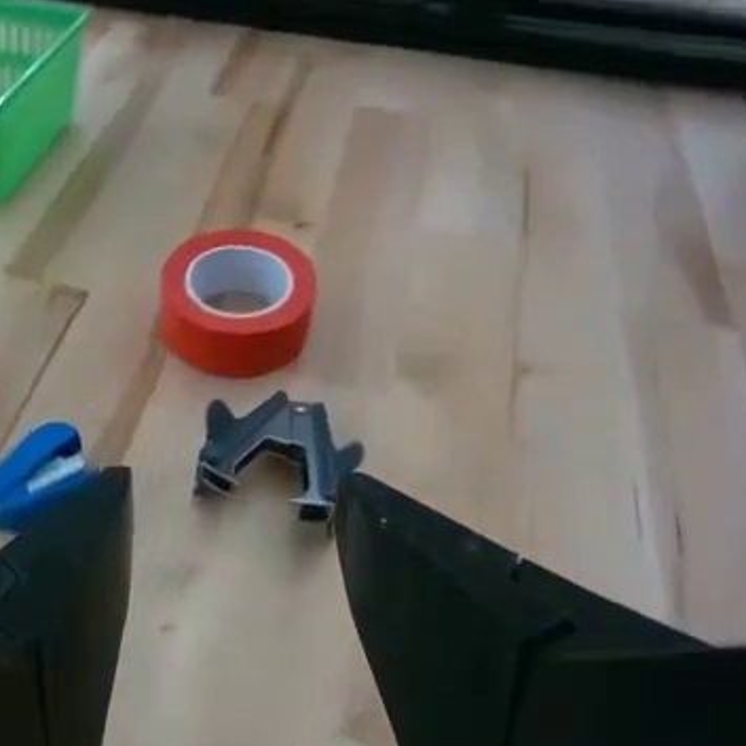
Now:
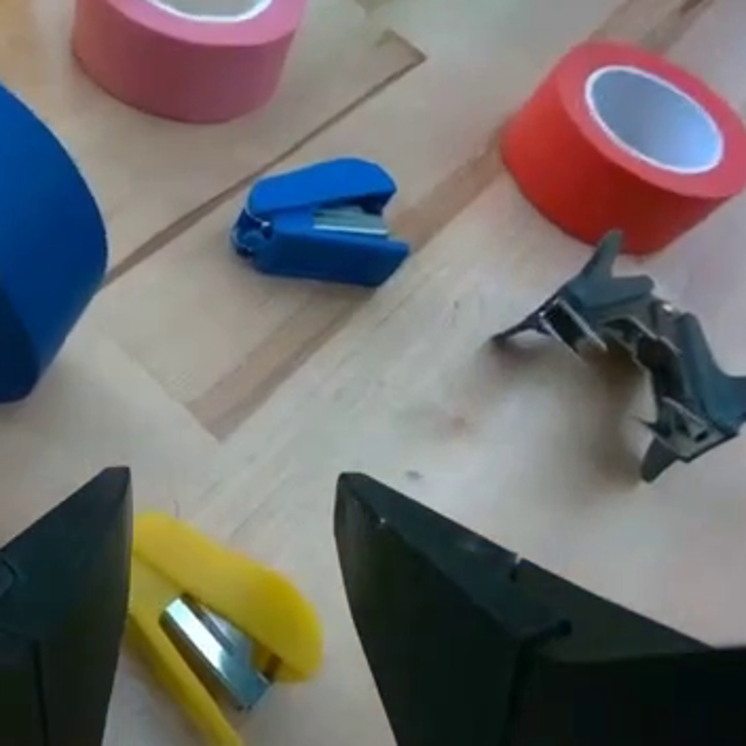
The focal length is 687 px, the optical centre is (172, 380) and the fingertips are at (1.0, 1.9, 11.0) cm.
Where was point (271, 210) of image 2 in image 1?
out of view
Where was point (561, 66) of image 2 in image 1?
[164, 273]
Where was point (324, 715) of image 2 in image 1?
out of view
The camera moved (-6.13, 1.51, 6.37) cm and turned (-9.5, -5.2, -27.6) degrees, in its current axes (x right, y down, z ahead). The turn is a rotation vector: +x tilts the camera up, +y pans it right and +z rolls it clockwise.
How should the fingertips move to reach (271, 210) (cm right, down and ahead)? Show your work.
Match in image 1: out of view, so can't triangulate
Depth by eye ~ 15.5 cm
Right of the camera = (x - centre x) * depth / focal length = (271 - 172) * 15.5 / 687 = 2.2 cm
Down from the camera = (y - centre y) * depth / focal length = (210 - 380) * 15.5 / 687 = -3.8 cm
From the fingertips = (right, down, depth) - fingertips = (2.2, -3.8, 15.5) - (1.0, 1.9, 11.0) = (1.2, -5.7, 4.5) cm
Would closing now pinch that exact spot? no
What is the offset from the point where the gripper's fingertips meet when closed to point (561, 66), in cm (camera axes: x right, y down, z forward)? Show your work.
Match in image 1: (164, 273)
Lens distortion: small
With the camera's turn undone = (164, 273) rotated by (9.5, 5.2, 27.6) degrees = (306, 180)
Parallax in x = 306 - 561 = -255 px
Pixels from centre = 306 - 172 = 134 px
Depth = (focal length * move right - pixels from centre * move ahead) / parallax = (687 * (-6.13) - 134 * 6.37) / (-255) = (-4211.31 - 853.58) / (-255) = -5064.89 / (-255) = 19.9 cm
Right of the camera ~ 11.4 cm
Down from the camera ~ -9.2 cm
From the fingertips = (right, down, depth) - fingertips = (11.4, -9.2, 19.9) - (1.0, 1.9, 11.0) = (10.4, -11.1, 8.9) cm
Would closing now pinch that exact spot? no
